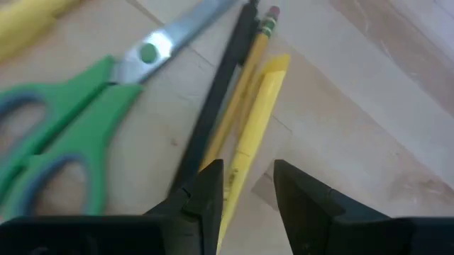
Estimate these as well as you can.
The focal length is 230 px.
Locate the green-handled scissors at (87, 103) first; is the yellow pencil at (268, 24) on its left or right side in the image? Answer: Right.
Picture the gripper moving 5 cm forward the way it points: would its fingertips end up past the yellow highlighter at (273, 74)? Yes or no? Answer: Yes.
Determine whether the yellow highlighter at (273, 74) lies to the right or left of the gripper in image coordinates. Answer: Right.
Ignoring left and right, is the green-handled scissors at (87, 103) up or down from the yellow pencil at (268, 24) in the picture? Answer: Down.
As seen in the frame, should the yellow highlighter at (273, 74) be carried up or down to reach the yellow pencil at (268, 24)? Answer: Up.
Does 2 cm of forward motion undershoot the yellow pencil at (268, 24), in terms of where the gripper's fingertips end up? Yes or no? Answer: Yes.
